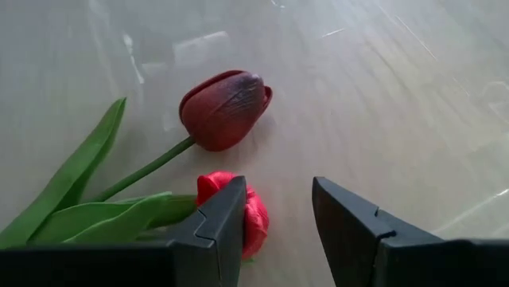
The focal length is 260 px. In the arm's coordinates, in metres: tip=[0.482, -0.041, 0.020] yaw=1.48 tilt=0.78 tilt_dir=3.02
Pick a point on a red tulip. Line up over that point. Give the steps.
Red tulip: pixel (254, 218)
Going straight down, the gripper lands at: (278, 199)
Offset right in the image ~ -0.012 m
Offset up in the image ~ -0.014 m
Image right, in the arm's axes = (cos(yaw), sin(yaw)) = (cos(1.48), sin(1.48)) = (0.091, 0.996)
Image up, in the arm's axes = (-sin(yaw), cos(yaw)) = (-0.996, 0.091)
Move = offset right * image right + offset up * image up = -0.012 * (0.091, 0.996) + (-0.014) * (-0.996, 0.091) = (0.013, -0.013) m
New position = tip + move = (0.482, -0.041) + (0.013, -0.013) = (0.495, -0.054) m
Length of the move = sqrt(0.013**2 + (-0.013)**2) = 0.018 m
Lined up to begin with (within 0.02 m)? 0.018 < 0.02, so yes
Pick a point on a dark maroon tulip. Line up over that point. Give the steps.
Dark maroon tulip: pixel (225, 108)
Going straight down, the gripper lands at: (278, 199)
Offset right in the image ~ -0.025 m
Offset up in the image ~ 0.032 m
Image right, in the arm's axes = (cos(yaw), sin(yaw)) = (cos(1.48), sin(1.48)) = (0.091, 0.996)
Image up, in the arm's axes = (-sin(yaw), cos(yaw)) = (-0.996, 0.091)
Move = offset right * image right + offset up * image up = -0.025 * (0.091, 0.996) + 0.032 * (-0.996, 0.091) = (-0.034, -0.022) m
New position = tip + move = (0.482, -0.041) + (-0.034, -0.022) = (0.448, -0.063) m
Length of the move = sqrt((-0.034)**2 + (-0.022)**2) = 0.040 m
Lined up to begin with (within 0.02 m)? 0.040 >= 0.02, so no
